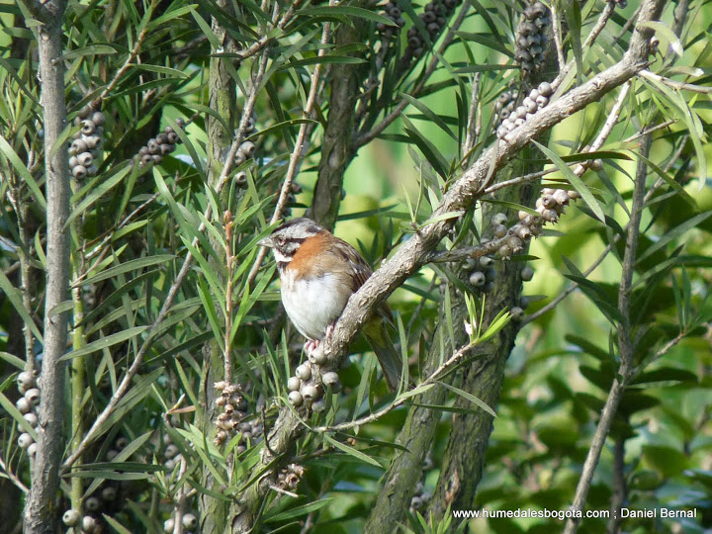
Question: For this photo, is the thin twig seen at (297, 150) or the bird seen at (327, 287) closer to the camera?
Answer: The thin twig

Question: Can you estimate how wide the bird seen at (327, 287) actually is? Use millimetres.
Answer: 72 millimetres

Question: Planning a pinch grasp on the thin twig seen at (297, 150): how wide is it? Use millimetres.
Answer: 6 millimetres

Question: Actual length of the cluster of seed capsules seen at (97, 500), please. Use millimetres.
Answer: 66 millimetres

Question: what length is the bird seen at (327, 287)
Use millimetres.
Answer: 150 millimetres

